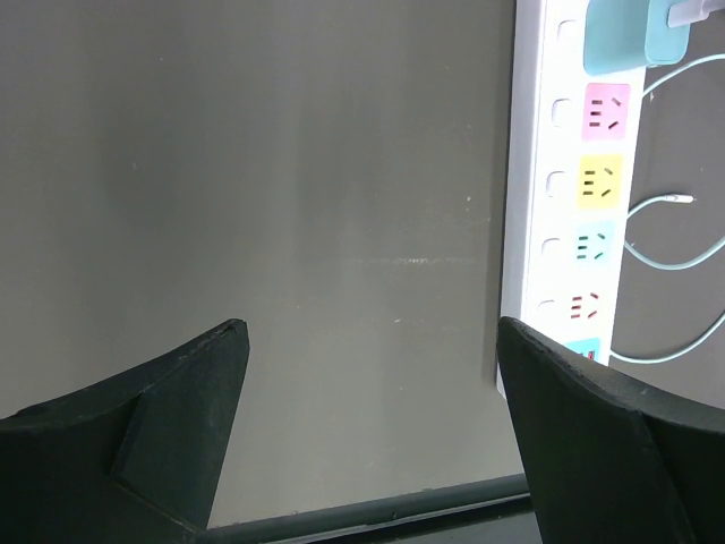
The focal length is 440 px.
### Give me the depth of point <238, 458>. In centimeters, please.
28.9cm

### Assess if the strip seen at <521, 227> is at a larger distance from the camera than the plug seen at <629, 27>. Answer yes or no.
yes

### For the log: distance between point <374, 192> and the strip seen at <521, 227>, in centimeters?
9.6cm

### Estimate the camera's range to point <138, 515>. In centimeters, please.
8.2cm

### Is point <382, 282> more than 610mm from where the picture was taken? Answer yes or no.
no

